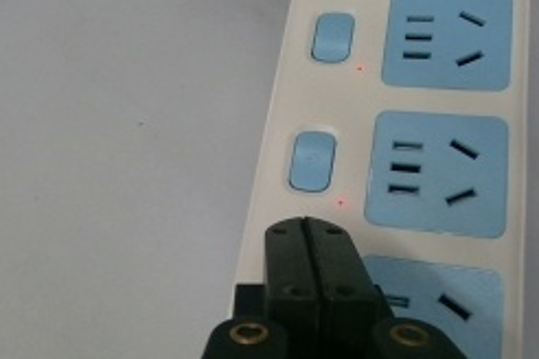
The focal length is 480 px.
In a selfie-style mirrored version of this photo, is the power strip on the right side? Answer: no
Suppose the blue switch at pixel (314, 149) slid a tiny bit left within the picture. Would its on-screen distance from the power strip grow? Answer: yes
